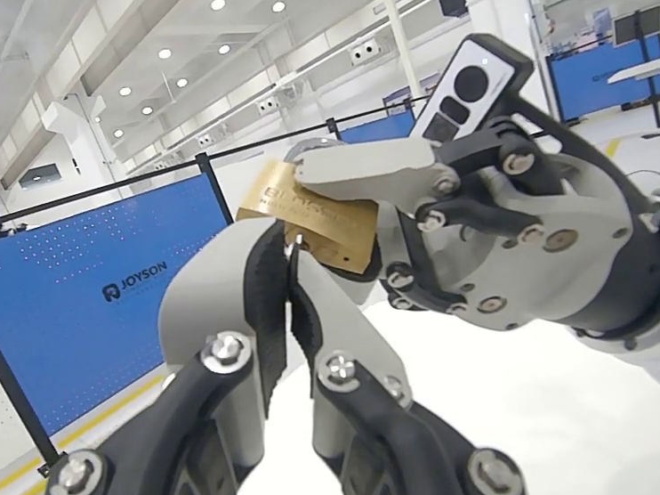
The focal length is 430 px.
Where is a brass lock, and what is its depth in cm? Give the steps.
Location: (315, 219)
Edge pixels: (251, 185), (373, 246)
Size in the image = √((373 − 251)² + (246 − 185)²) = 136 px
Real size ≈ 4.6 cm
Depth = focal length × real size / size in the image = 430 × 4.6 / 136 = 14.5 cm
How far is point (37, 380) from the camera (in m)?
1.889
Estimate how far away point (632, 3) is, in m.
4.557
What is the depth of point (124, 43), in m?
5.873
